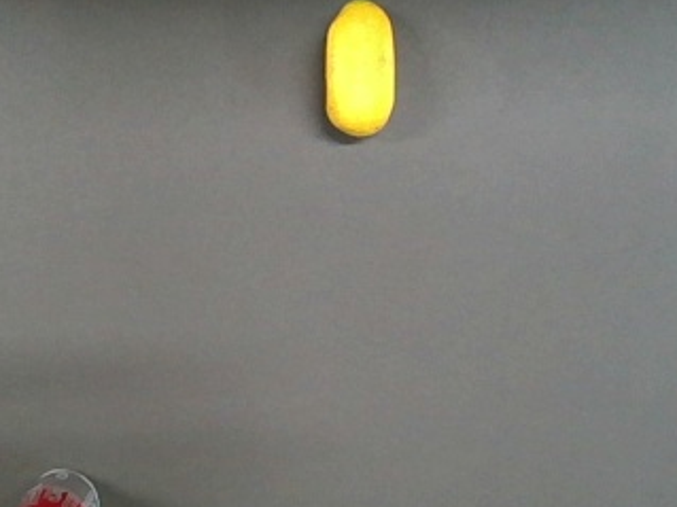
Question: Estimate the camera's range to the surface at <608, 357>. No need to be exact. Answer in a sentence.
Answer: The z-distance from the camera to the surface at <608, 357> is 611 mm.

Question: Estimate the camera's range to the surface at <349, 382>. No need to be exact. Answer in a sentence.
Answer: The z-distance from the camera to the surface at <349, 382> is 596 mm.

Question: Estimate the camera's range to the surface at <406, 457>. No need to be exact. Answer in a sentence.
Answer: The z-distance from the camera to the surface at <406, 457> is 609 mm.

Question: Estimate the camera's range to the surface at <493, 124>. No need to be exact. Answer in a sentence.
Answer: The z-distance from the camera to the surface at <493, 124> is 575 mm.

